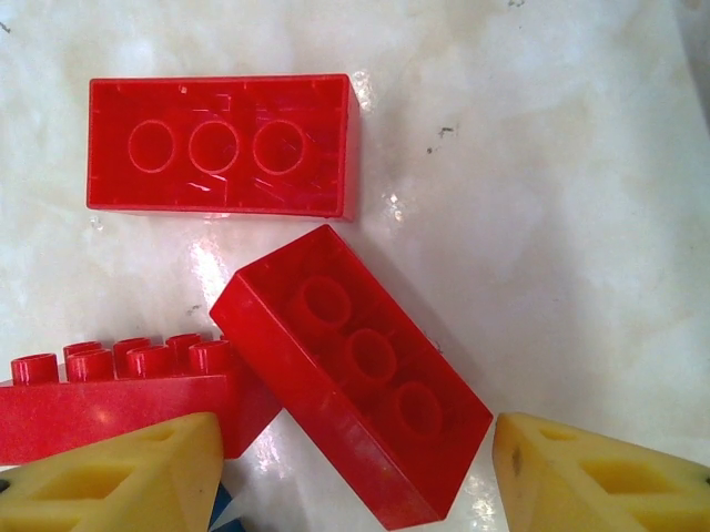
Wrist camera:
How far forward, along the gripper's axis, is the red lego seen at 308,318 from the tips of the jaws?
1.1 cm
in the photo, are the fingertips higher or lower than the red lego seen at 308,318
Lower
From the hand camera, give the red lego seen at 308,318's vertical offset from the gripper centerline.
Up by 2.2 cm
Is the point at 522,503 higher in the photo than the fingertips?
No
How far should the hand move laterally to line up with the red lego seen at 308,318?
Left by 1.0 cm
